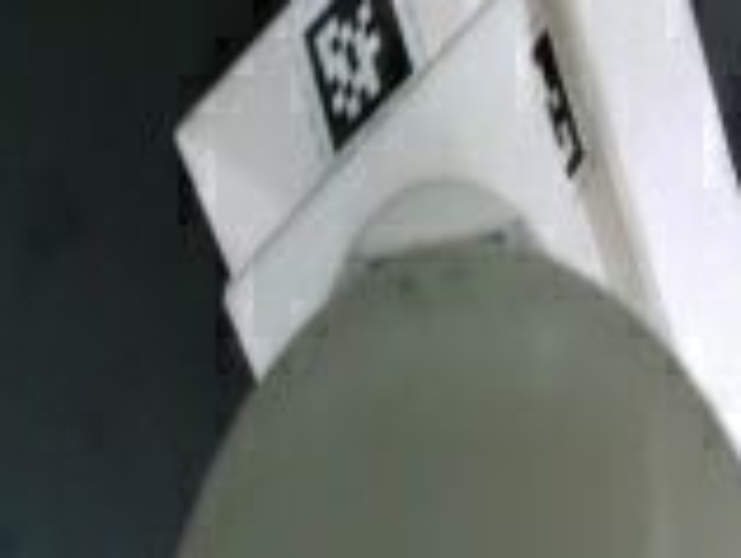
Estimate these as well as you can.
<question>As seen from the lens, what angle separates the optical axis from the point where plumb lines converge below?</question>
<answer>roughly 16°</answer>
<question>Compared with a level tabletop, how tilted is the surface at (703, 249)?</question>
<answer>roughly 2°</answer>
